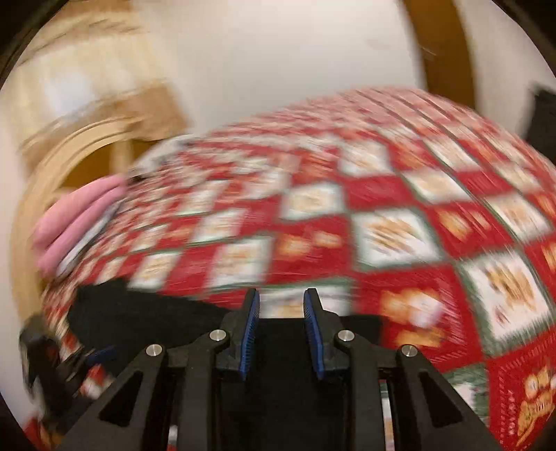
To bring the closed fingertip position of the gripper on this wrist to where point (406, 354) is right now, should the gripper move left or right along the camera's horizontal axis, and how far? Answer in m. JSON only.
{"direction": "right", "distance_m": 0.049}

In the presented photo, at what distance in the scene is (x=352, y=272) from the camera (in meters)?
0.188

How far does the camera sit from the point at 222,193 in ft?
1.467

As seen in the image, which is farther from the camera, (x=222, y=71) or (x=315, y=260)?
(x=222, y=71)

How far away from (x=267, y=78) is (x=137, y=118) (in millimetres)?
1211

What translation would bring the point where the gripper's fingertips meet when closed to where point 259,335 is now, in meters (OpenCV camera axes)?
(-0.018, 0.045, 0.035)

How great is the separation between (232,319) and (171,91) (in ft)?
6.937

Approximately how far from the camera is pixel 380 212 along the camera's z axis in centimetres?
23.7

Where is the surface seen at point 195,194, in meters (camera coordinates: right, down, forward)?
(-0.213, -0.110, 0.499)

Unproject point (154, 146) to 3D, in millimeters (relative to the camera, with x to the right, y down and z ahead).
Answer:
(-963, -706, 1322)

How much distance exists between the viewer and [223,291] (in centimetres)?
23.4

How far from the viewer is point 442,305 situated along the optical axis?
12.7 centimetres

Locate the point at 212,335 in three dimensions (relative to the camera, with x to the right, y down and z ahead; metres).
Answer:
(-0.028, 0.041, 0.079)

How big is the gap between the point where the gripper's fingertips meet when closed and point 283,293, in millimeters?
70

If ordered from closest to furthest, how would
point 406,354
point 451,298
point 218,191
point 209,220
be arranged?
point 406,354, point 451,298, point 209,220, point 218,191

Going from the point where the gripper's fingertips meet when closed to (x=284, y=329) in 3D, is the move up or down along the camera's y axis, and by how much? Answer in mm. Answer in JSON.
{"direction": "down", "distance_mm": 37}

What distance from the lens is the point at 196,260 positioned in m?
0.299

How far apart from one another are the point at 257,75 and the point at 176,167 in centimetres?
142.3

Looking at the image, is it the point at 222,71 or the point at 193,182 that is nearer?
the point at 193,182

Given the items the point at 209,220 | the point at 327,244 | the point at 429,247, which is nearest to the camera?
the point at 429,247

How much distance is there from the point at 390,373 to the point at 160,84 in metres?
2.113

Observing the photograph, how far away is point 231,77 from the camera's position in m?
1.562

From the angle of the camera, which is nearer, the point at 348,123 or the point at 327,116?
the point at 348,123

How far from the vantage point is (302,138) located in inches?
21.87

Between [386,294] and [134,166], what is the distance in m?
1.352

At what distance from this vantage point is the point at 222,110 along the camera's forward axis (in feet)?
5.837

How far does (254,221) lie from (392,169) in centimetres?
24.4
